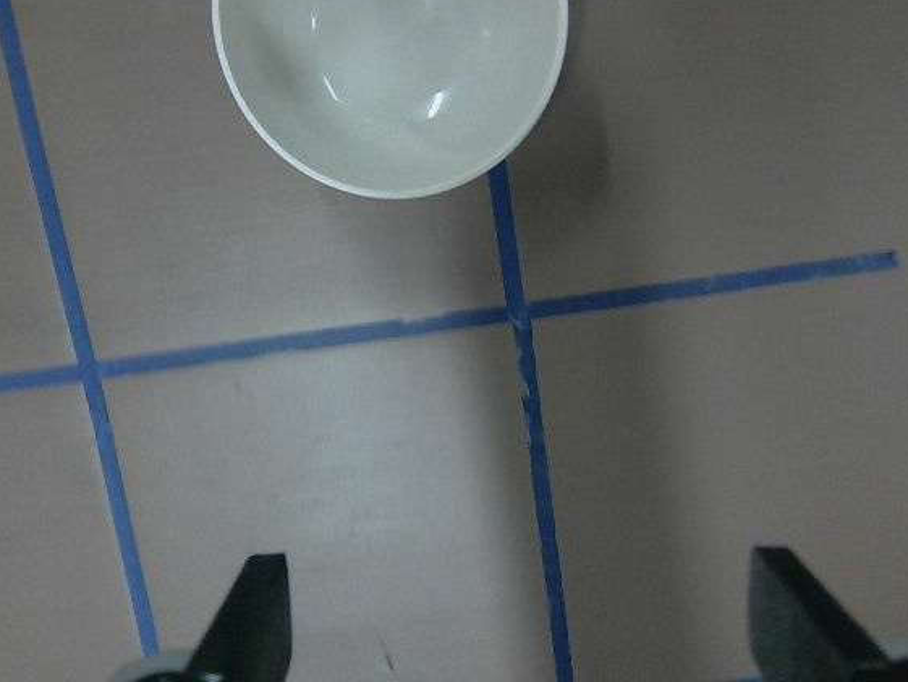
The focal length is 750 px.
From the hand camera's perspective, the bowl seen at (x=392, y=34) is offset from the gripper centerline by 16.5 cm up.
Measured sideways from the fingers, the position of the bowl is 4.7 cm left.
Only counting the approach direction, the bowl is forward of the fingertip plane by 24.5 cm.
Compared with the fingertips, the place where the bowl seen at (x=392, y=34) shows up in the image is higher.
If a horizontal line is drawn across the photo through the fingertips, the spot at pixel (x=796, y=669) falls below it.
